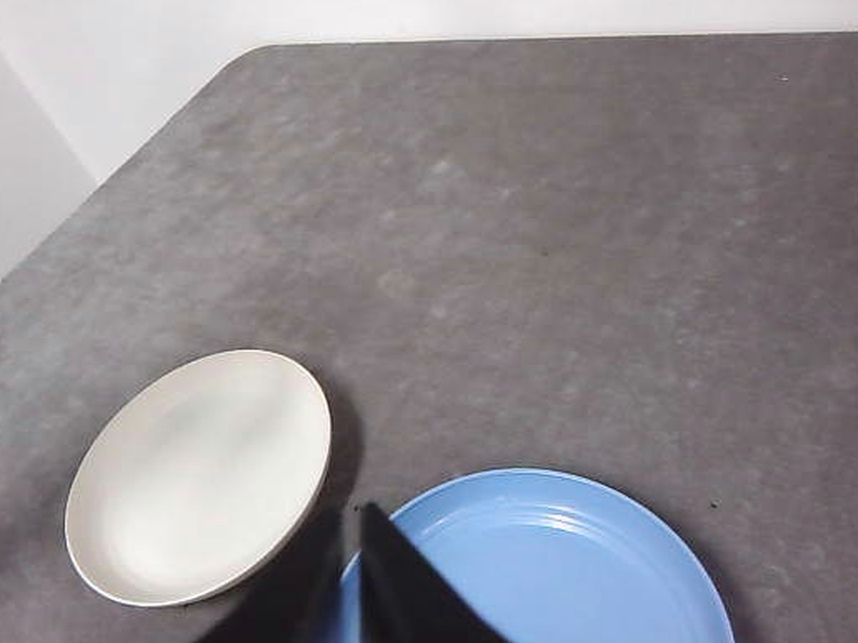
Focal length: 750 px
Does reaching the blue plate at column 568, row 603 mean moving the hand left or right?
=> I'm going with right.
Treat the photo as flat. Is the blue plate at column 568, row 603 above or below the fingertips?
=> The blue plate at column 568, row 603 appears below the fingertips in the photo.
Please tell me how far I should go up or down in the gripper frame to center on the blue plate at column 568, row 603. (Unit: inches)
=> For the arm to point straight at the blue plate at column 568, row 603, its up/down shift in the end effector's frame is 8 in down.
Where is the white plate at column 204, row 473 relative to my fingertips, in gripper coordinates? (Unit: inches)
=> The gripper should go 4 in to the left, 8 in down and 14 in forward.
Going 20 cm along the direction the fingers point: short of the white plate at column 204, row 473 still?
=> Yes
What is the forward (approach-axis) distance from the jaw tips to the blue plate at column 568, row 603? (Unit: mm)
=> 210 mm from the fingertips.
